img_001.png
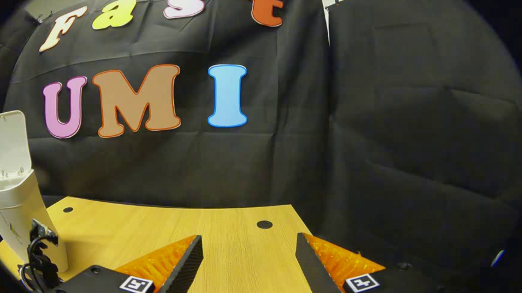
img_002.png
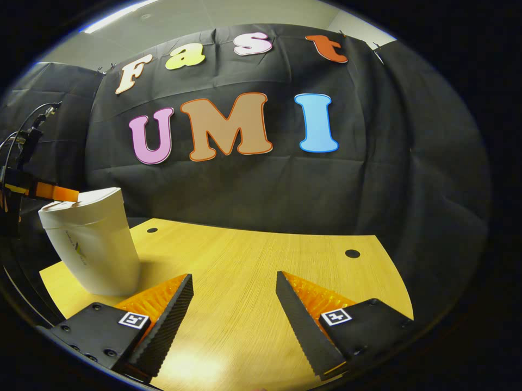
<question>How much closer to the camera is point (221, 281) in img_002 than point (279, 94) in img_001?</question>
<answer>41.1 cm</answer>
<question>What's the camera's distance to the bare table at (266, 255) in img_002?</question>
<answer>55.2 cm</answer>
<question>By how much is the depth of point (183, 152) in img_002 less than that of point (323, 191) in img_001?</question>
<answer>18.4 cm</answer>
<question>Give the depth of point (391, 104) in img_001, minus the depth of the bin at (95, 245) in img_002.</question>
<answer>37.3 cm</answer>
